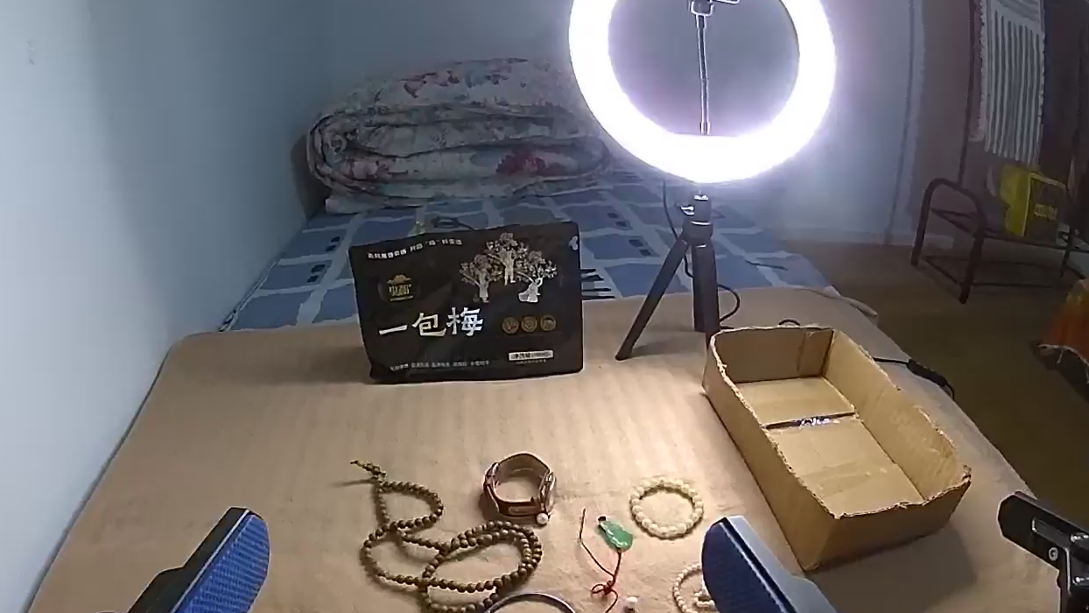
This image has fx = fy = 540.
If you cut the picture in two and binned the half without the cardboard box at (x=854, y=470), which half, left or right, did you bin? Answer in JSON.
Answer: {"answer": "left"}
If an object at the centre and the cardboard box at (x=854, y=470) were listed from left to right, would the cardboard box at (x=854, y=470) be listed after or before the centre object? Answer in JSON.
Answer: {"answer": "after"}
